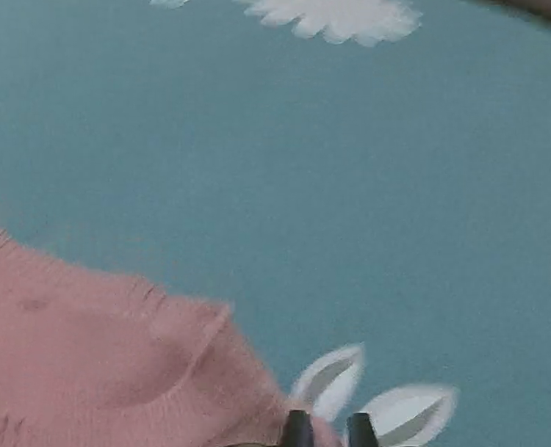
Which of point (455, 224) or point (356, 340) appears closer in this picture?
point (356, 340)

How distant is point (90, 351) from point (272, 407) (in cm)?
7.0

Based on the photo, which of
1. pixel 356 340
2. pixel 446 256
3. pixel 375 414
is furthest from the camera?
pixel 446 256

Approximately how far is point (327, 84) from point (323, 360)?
0.203 m

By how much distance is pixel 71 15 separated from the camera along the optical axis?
41.9 centimetres

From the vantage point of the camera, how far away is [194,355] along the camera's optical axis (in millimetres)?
173

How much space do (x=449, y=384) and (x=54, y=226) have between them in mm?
173

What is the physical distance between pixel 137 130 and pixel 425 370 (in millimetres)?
192

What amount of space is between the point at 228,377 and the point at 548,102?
1.023ft

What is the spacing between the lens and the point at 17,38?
386mm

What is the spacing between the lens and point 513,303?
0.206 m

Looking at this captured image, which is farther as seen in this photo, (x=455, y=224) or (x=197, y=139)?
(x=197, y=139)

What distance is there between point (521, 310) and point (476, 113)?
16.2 centimetres

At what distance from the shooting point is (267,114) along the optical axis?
0.302 m

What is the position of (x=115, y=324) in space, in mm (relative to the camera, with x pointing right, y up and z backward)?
(-56, -34, -184)

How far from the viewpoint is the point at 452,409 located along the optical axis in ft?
0.551

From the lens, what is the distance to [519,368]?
18.2 centimetres

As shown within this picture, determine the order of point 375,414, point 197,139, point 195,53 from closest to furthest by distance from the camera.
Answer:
point 375,414, point 197,139, point 195,53

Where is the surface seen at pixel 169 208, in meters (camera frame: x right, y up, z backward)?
(-0.046, 0.007, -0.238)

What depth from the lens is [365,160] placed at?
0.899 ft

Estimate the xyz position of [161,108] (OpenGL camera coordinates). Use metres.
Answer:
(-0.064, 0.065, -0.302)

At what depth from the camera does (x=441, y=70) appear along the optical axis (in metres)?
0.366
